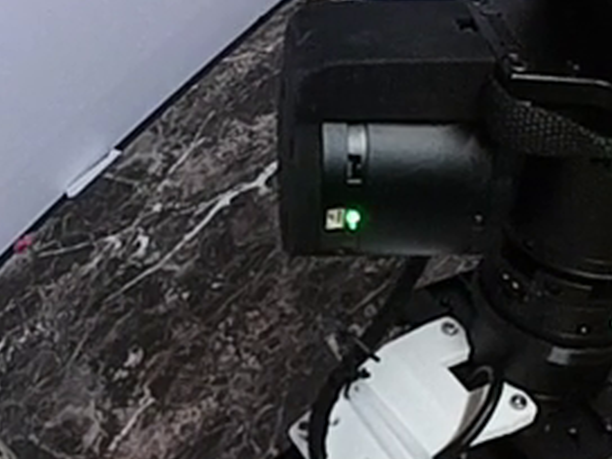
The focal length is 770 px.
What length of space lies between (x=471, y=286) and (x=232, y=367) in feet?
0.682

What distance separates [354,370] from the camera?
10.19 inches

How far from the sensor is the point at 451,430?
0.240 metres

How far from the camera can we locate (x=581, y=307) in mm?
231

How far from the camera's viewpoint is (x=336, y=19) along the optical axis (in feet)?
0.655

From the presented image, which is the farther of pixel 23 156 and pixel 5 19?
pixel 23 156

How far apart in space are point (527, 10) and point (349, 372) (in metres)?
0.130

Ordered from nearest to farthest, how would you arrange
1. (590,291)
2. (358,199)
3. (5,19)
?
(358,199) < (590,291) < (5,19)

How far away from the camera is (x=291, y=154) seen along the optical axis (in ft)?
0.640

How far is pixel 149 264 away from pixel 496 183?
37.7 centimetres

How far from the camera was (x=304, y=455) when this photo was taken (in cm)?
25.1

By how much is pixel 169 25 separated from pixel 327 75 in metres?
0.567

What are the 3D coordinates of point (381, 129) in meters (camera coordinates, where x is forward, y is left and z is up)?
(0.196, -0.019, 0.025)

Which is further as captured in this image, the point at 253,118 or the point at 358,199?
the point at 253,118

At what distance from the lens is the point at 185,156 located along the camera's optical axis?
62.7 cm

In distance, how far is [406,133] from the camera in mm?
197

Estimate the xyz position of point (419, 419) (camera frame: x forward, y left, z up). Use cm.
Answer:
(24.3, -3.7, -6.1)

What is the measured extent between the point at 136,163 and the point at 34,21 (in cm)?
14.6

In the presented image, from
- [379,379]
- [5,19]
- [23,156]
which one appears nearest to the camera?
[379,379]

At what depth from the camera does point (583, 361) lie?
0.797ft

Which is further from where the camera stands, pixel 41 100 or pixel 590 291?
pixel 41 100

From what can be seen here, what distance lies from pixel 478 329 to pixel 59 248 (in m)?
0.402

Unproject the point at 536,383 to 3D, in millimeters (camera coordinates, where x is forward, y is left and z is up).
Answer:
(250, -79, -51)
